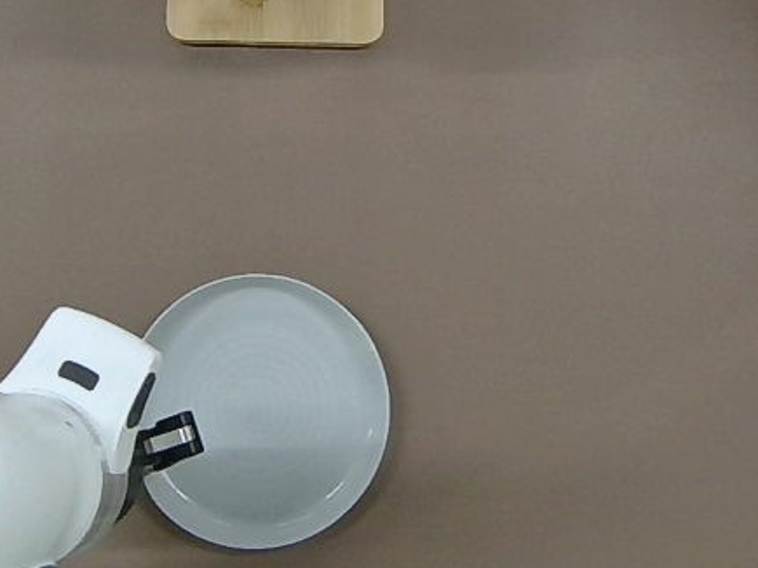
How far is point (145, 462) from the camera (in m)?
0.70
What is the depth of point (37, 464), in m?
0.52
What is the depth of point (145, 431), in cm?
72.0
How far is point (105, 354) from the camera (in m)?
0.64
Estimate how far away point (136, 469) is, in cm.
68.1
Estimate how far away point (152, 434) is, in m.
0.72
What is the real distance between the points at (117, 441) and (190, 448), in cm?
12.6
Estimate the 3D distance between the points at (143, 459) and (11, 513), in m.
0.21
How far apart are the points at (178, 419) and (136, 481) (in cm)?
6.7
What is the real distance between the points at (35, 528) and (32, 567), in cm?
2.8
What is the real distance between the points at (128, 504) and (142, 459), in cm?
2.7
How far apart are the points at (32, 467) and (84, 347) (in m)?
0.12
